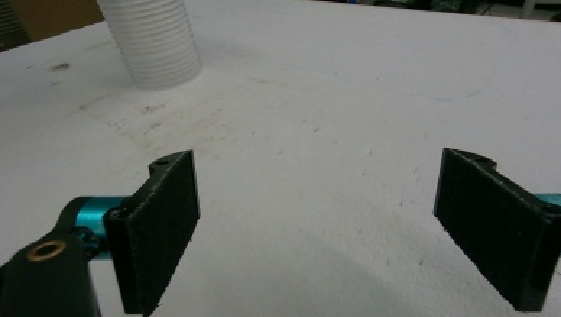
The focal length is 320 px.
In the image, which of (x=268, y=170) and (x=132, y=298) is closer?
(x=132, y=298)

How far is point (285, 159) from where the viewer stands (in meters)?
0.20

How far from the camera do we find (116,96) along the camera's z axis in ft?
0.99

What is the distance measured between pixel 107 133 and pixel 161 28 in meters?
0.10

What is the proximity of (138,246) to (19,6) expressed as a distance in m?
1.83

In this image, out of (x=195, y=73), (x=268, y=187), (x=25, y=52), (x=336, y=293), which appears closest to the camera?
(x=336, y=293)

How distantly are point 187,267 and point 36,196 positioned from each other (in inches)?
4.99

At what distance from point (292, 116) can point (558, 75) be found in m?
0.20

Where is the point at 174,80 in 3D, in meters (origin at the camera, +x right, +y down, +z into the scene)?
(-0.100, -0.074, 0.296)

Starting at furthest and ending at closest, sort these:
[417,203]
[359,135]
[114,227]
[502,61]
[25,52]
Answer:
[25,52] → [502,61] → [359,135] → [417,203] → [114,227]

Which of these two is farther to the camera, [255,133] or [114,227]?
[255,133]

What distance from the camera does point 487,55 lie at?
27.3cm

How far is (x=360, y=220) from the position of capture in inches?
6.03

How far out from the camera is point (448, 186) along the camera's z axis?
91mm

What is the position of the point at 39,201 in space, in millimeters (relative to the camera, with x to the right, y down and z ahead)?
(-149, 27, 195)

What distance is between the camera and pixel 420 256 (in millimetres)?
135

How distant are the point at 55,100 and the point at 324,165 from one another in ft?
0.94

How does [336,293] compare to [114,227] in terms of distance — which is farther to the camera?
[336,293]

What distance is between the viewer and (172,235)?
0.08m

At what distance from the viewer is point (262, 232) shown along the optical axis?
0.509ft

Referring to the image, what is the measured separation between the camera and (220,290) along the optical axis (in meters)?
0.14

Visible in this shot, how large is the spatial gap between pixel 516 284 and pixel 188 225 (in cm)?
8.4

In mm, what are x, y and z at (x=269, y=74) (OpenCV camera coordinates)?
(-10, -79, 297)
